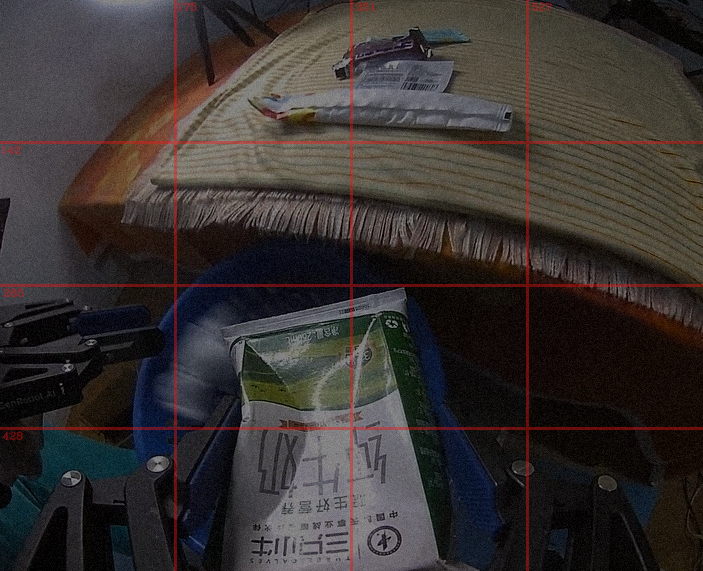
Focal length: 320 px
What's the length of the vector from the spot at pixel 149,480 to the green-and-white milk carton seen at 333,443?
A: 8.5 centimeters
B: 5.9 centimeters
B
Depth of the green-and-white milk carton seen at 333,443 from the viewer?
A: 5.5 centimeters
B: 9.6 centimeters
B
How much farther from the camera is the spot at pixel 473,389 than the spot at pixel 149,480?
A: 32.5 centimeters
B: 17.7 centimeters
A
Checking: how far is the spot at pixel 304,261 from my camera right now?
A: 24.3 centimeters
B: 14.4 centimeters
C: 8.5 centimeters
A
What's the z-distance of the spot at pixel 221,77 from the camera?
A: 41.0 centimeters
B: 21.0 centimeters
A
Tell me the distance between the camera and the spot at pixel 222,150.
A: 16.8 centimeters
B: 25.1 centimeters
B
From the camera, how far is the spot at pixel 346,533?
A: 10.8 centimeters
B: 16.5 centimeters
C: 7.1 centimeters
C
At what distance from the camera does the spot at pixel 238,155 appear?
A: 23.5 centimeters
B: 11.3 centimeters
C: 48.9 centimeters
A
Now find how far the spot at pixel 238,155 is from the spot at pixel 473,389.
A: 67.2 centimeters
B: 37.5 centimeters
B
